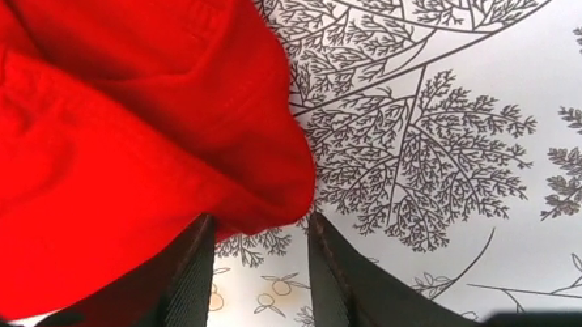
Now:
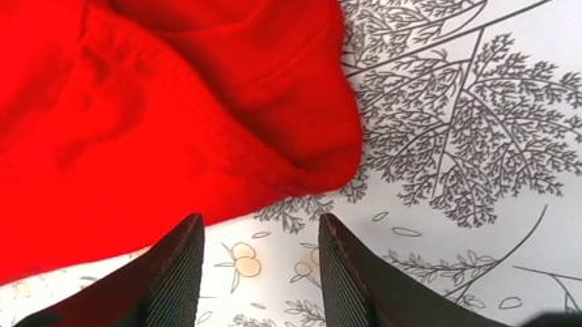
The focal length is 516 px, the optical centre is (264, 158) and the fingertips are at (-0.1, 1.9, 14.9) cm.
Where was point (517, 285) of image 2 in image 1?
[472, 301]
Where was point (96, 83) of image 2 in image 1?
[20, 132]
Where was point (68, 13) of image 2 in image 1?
out of view
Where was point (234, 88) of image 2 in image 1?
[186, 134]
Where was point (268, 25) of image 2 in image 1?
[213, 74]
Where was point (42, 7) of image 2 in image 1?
out of view
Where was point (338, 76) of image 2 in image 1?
[288, 116]
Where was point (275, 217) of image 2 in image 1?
[234, 253]
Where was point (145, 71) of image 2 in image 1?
[72, 119]
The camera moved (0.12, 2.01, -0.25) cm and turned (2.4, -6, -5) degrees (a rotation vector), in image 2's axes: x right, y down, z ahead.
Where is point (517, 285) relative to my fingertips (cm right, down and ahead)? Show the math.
Match in image 1: (472, 301)
Lens distortion: small
Without the rotation = (472, 301) rotated by (-2.4, 6, 5) degrees = (526, 353)
Disparity in y = 353 - 285 = 68 px
Pixels from centre = 353 - 158 = 195 px
Depth = (focal length * move down - pixels from centre * move ahead) / disparity = (516 * 2.01 - 195 * (-0.25)) / 68 = (1037.16 - (-48.75)) / 68 = 1085.91 / 68 = 16.0 cm
Right of the camera = (x - centre x) * depth / focal length = (517 - 264) * 16.0 / 516 = 7.8 cm
Down from the camera = (y - centre y) * depth / focal length = (285 - 158) * 16.0 / 516 = 3.9 cm
Offset = (right, down, depth) - fingertips = (7.8, 3.9, 16.0) - (-0.1, 1.9, 14.9) = (7.9, 2.0, 1.1) cm
Would the fingertips close on that exact spot? no
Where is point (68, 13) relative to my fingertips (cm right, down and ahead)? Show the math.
Match in image 1: out of view, so can't triangulate
Estimated depth: about 16.2 cm
Right of the camera = (x - centre x) * depth / focal length = (68 - 264) * 16.2 / 516 = -6.2 cm
Down from the camera = (y - centre y) * depth / focal length = (13 - 158) * 16.2 / 516 = -4.6 cm
Offset = (right, down, depth) - fingertips = (-6.2, -4.6, 16.2) - (-0.1, 1.9, 14.9) = (-6.1, -6.5, 1.3) cm
Would the fingertips close on that exact spot? no
